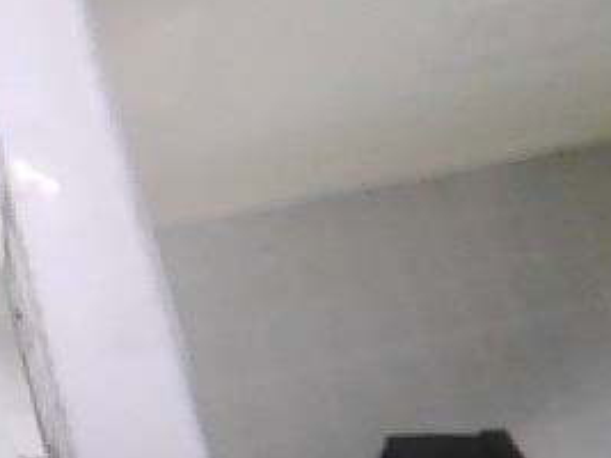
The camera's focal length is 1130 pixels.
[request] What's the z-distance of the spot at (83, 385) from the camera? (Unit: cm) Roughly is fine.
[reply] about 11 cm
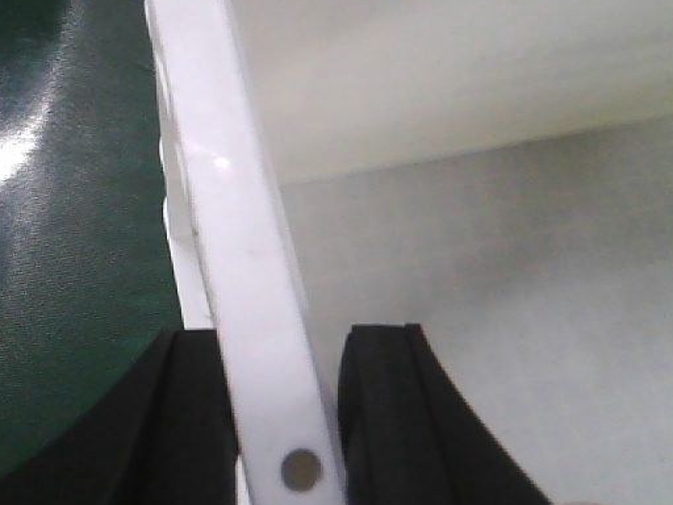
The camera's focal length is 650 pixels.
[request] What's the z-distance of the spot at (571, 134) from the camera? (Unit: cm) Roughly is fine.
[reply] about 39 cm
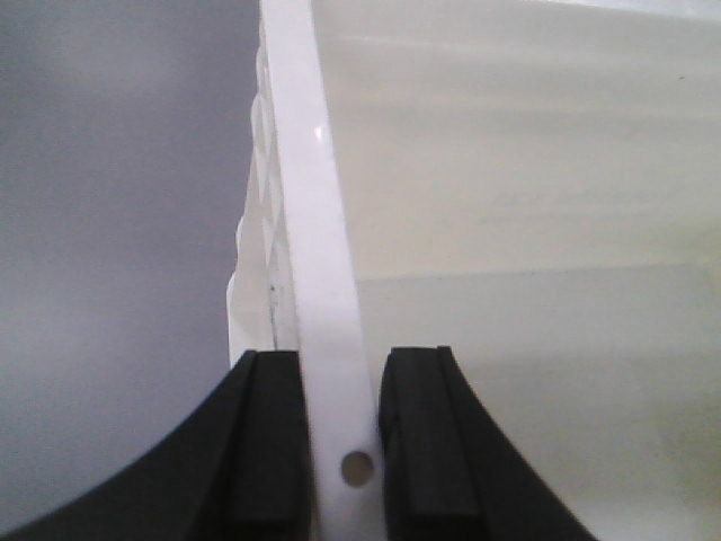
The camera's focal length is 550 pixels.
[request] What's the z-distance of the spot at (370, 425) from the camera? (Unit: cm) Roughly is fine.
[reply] about 10 cm
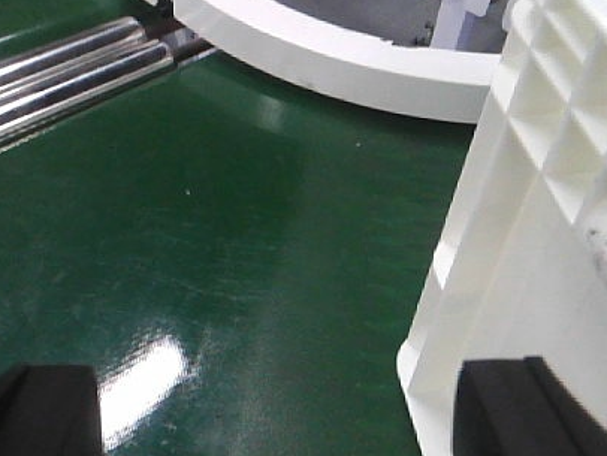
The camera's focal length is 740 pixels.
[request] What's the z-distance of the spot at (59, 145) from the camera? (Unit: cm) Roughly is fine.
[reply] about 47 cm
